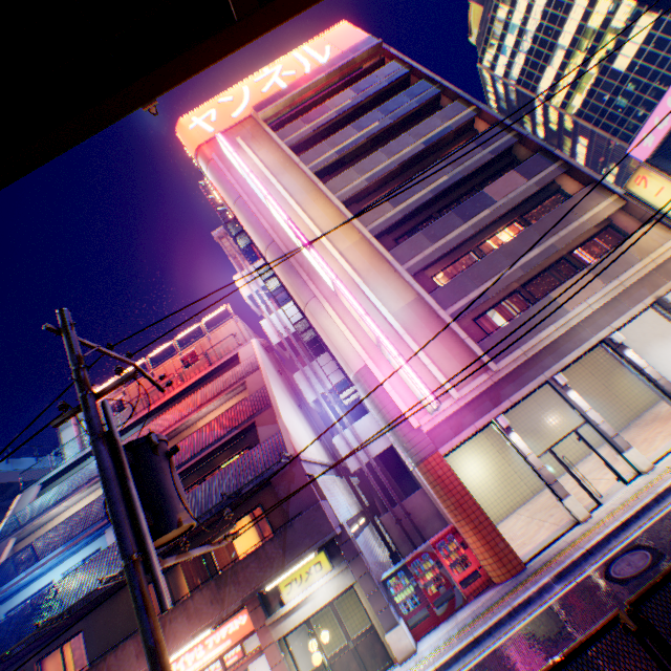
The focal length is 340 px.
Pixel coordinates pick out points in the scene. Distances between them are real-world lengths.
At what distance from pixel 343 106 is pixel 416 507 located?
24555 mm

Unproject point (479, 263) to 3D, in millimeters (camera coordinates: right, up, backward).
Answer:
(6778, 3377, -15773)

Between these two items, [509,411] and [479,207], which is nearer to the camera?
[479,207]

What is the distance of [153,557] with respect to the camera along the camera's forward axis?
4402mm

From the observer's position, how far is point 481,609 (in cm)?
1063

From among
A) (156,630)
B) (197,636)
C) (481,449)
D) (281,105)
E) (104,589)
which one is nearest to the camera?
(156,630)

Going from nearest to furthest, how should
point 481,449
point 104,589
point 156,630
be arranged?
point 156,630 < point 104,589 < point 481,449

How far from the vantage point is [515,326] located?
14297 millimetres

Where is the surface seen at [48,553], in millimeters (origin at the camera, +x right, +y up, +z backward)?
(-13421, -10182, -15703)

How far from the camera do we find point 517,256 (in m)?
15.6

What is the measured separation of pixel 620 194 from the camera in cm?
1566

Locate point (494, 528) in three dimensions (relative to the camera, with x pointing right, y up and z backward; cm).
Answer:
(559, -680, -1180)

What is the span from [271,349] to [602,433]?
18542 mm

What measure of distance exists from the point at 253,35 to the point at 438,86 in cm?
2209

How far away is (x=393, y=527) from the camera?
1670cm

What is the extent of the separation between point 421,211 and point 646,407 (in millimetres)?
16797

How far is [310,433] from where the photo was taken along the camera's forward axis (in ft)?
64.1

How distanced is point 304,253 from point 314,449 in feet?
33.4

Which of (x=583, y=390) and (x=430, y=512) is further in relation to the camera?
(x=583, y=390)

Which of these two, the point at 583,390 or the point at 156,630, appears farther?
the point at 583,390

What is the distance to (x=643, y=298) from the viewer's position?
14.0 metres

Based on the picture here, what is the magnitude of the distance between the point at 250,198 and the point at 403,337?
1308 cm

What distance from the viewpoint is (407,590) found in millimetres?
12234
